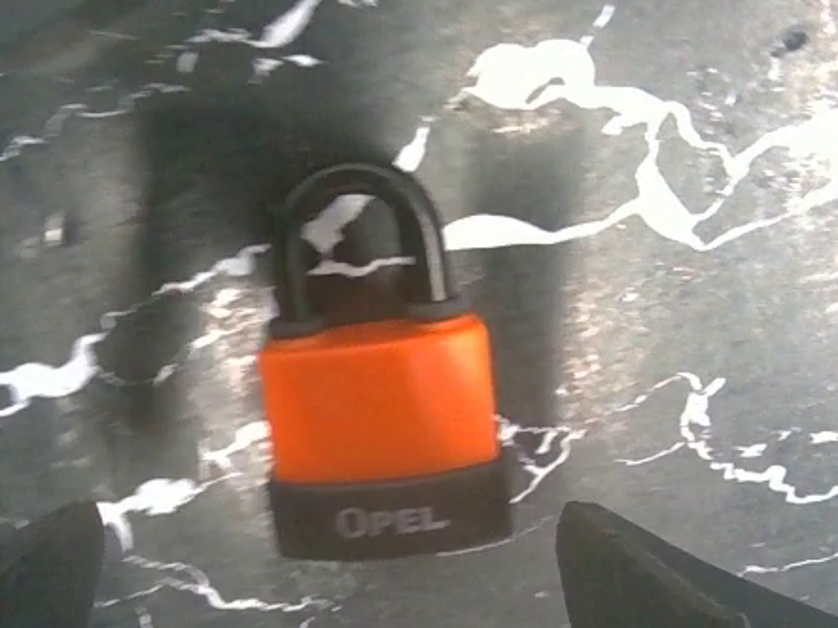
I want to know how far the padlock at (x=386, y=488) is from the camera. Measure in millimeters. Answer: 148 mm.
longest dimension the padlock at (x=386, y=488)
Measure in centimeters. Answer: 7.0 cm.
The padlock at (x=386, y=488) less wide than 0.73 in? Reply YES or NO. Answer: NO.
